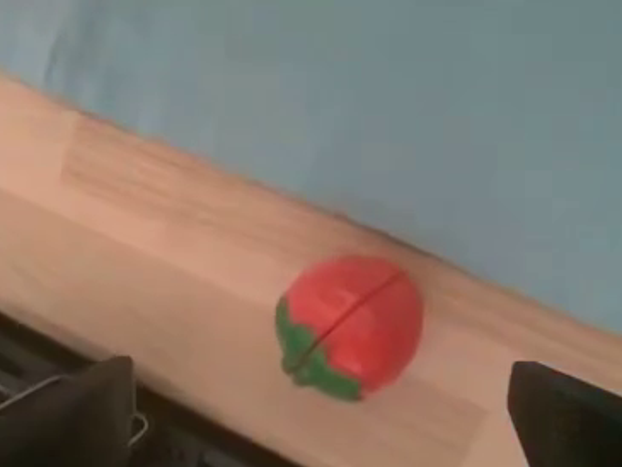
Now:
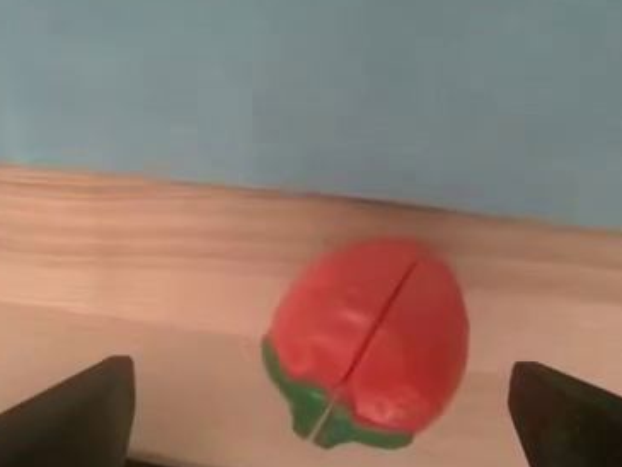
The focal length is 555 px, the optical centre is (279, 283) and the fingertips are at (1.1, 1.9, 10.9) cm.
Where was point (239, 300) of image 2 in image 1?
[263, 274]
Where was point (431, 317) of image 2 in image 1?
[398, 313]
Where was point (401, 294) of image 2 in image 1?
[382, 290]
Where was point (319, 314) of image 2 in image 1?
[323, 287]
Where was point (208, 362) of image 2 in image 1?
[225, 317]
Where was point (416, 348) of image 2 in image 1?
[384, 329]
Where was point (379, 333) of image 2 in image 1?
[360, 309]
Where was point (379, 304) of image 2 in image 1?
[365, 291]
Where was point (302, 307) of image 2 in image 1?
[312, 281]
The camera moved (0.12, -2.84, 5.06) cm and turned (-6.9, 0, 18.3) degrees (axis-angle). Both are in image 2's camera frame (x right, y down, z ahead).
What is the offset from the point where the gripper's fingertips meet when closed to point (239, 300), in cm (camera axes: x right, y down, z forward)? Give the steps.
Same point in image 1: (263, 274)
Lens distortion: small
With the camera's turn undone = (263, 274) rotated by (6.9, 0, -18.3) degrees = (250, 213)
Shift in y = 213 − 300 = -87 px
Pixels from centre = 213 − 283 = -70 px
Depth = (focal length × move down − pixels from centre × move ahead) / shift = (555 × (-2.84) − (-70) × 5.06) / (-87) = (-1576.2 − (-354.2)) / (-87) = -1222 / (-87) = 14.0 cm
Right of the camera = (x − centre x) × depth / focal length = (239 − 279) × 14.0 / 555 = -1.0 cm
Down from the camera = (y − centre y) × depth / focal length = (300 − 283) × 14.0 / 555 = 0.4 cm
From the fingertips = (right, down, depth) − fingertips = (-1.0, 0.4, 14.0) − (1.1, 1.9, 10.9) = (-2.1, -1.5, 3.1) cm
Between the fingers? no
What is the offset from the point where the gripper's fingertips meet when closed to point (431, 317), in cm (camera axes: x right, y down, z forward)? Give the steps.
Same point in image 1: (398, 313)
Lens distortion: small
With the camera's turn undone = (398, 313) rotated by (6.9, 0, -18.3) degrees = (391, 208)
Shift in y = 208 − 317 = -109 px
Pixels from centre = 208 − 283 = -75 px
Depth = (focal length × move down − pixels from centre × move ahead) / shift = (555 × (-2.84) − (-75) × 5.06) / (-109) = (-1576.2 − (-379.5)) / (-109) = -1196.7 / (-109) = 11.0 cm
Right of the camera = (x − centre x) × depth / focal length = (431 − 279) × 11.0 / 555 = 3.0 cm
Down from the camera = (y − centre y) × depth / focal length = (317 − 283) × 11.0 / 555 = 0.7 cm
From the fingertips = (right, down, depth) − fingertips = (3.0, 0.7, 11.0) − (1.1, 1.9, 10.9) = (1.9, -1.2, 0.1) cm
Between the fingers? maybe
